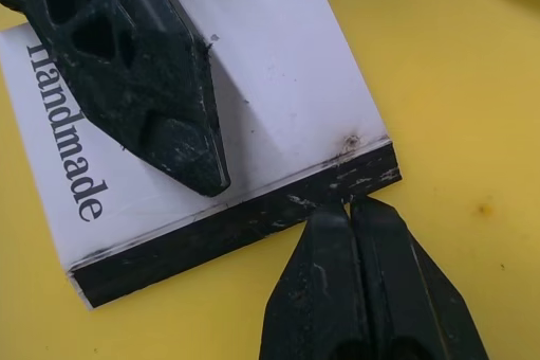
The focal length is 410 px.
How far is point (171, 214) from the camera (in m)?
0.094
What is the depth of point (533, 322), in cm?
9.2
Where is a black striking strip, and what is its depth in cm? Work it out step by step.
Location: (150, 262)
Endpoints: (81, 289), (396, 162)
Apparent size = √((396 - 81)² + (289 - 162)²) = 340 px
Actual size ≈ 8.1 cm
Depth = focal length × actual size / apparent size = 410 × 8.1 / 340 = 9.8 cm
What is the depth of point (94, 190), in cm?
9.4
